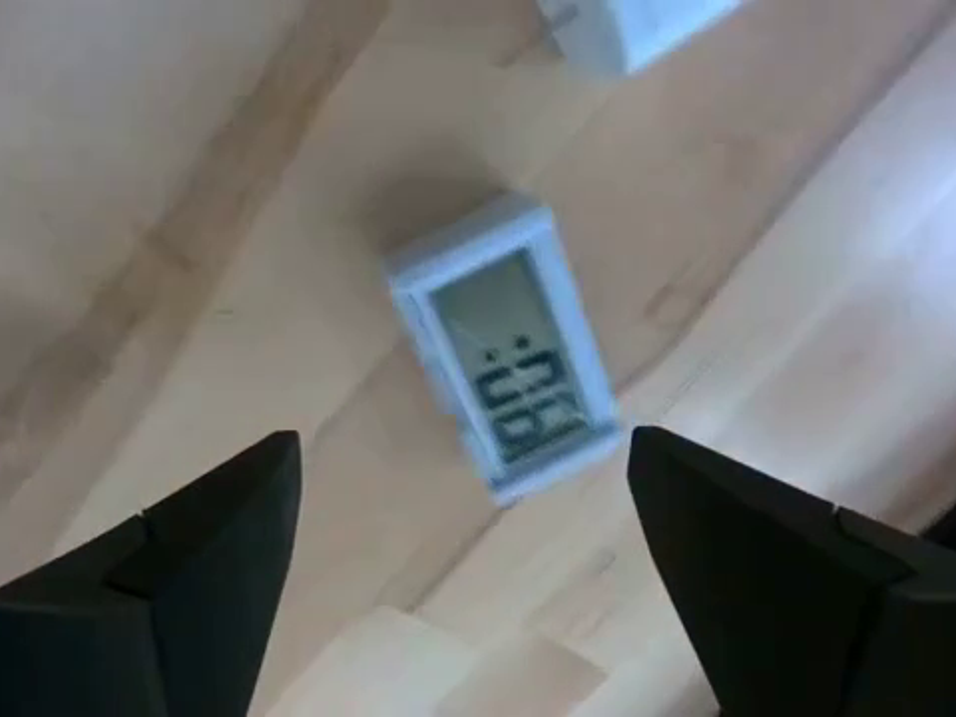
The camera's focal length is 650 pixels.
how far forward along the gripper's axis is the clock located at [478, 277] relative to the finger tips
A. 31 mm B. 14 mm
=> A.
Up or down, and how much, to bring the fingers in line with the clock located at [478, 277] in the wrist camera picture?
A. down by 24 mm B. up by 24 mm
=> B.
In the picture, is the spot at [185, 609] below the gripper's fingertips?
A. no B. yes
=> B.
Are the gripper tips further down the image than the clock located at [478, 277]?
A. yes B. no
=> A.
